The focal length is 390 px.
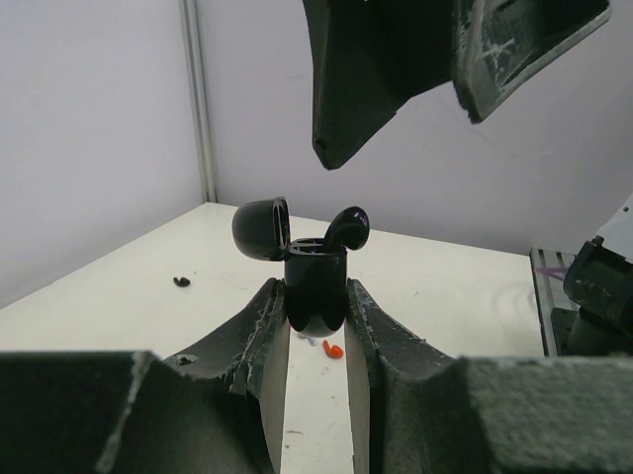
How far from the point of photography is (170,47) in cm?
76.4

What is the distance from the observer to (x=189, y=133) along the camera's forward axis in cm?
86.1

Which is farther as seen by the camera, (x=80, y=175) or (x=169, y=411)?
(x=80, y=175)

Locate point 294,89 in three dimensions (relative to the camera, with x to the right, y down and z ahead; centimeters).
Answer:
(-4.6, -30.5, 77.8)

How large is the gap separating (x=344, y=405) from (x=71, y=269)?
52.3cm

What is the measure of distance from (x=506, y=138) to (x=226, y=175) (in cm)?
60.5

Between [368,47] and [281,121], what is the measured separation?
0.676 meters

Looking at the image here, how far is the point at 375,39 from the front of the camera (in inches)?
6.85

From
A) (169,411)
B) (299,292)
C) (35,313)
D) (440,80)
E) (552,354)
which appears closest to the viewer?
(169,411)

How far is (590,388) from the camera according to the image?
32 mm

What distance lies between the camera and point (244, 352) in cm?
7.9

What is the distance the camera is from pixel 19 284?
22.59 inches

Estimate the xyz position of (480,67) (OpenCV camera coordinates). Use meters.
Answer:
(0.043, -0.046, 0.102)

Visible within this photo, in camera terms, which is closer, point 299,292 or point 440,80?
point 299,292

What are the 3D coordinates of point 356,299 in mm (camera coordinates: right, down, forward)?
(12, 18, 117)

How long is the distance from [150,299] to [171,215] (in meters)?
0.330

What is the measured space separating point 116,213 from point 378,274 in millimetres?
491

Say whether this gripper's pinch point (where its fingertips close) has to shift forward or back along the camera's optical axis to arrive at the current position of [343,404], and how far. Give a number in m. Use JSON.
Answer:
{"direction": "forward", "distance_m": 0.251}

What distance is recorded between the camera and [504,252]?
0.703 metres

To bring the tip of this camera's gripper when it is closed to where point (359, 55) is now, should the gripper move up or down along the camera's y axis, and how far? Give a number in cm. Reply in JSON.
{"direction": "up", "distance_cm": 9.7}

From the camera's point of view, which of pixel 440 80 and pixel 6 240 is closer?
pixel 440 80

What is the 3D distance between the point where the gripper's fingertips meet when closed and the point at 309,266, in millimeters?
36

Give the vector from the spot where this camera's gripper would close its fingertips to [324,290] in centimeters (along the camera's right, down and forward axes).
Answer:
(0.2, -0.3, -3.3)

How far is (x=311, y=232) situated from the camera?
776mm

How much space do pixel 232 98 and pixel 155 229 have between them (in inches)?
12.82

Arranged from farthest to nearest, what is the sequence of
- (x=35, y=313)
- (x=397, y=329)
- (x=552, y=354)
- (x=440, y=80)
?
(x=35, y=313)
(x=552, y=354)
(x=440, y=80)
(x=397, y=329)

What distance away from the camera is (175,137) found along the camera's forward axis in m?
0.821
